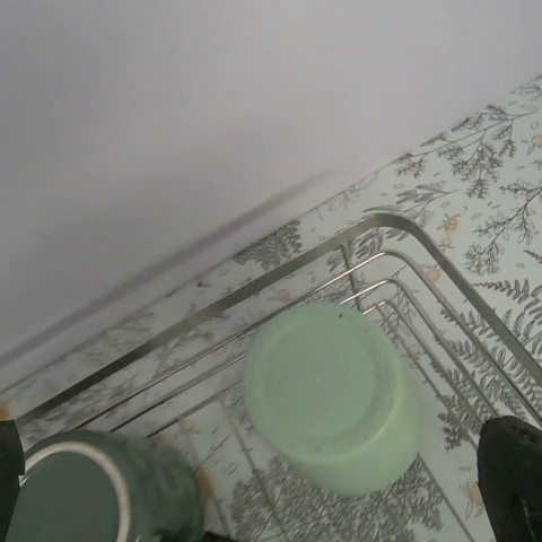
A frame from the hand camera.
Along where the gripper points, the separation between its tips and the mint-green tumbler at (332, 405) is 0.068 m.
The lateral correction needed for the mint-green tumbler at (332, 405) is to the right.
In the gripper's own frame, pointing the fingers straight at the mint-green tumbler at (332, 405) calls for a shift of 0.032 m to the right and 0.048 m down.
